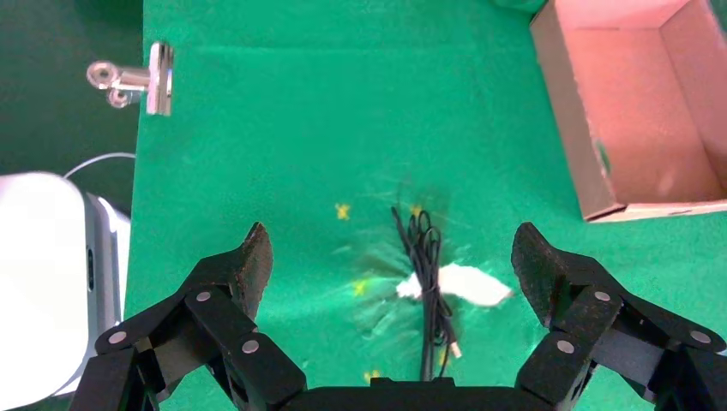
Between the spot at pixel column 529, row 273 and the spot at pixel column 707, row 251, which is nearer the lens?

The spot at pixel column 529, row 273 is in front.

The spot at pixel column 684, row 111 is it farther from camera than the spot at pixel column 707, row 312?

yes

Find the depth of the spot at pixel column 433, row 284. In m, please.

0.323 m or so.

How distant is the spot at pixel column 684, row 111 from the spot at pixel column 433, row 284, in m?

Just about 0.370 m.

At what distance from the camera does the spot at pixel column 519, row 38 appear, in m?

Maybe 0.421 m.

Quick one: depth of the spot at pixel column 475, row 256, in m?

Roughly 0.337 m.

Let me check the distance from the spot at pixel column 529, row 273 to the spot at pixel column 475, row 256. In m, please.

Straight line: 0.208 m.

